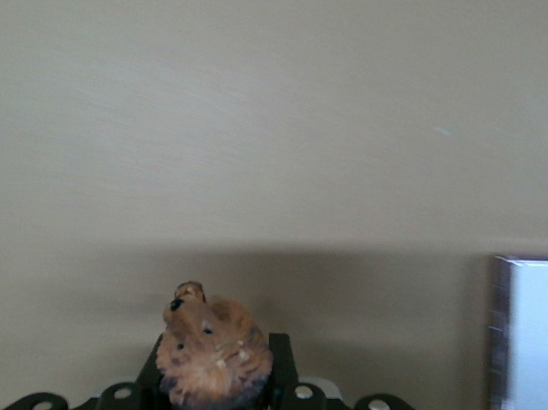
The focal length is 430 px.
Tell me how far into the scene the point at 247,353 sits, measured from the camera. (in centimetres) Roughly 12.8 centimetres
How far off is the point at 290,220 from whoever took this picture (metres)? Roughly 0.201 metres
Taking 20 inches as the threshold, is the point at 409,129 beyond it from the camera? No
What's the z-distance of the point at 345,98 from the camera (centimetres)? Roughly 20.1 centimetres
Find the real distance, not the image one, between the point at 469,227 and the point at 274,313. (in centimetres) Roughly 10.0 centimetres
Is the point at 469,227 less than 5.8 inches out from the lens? No
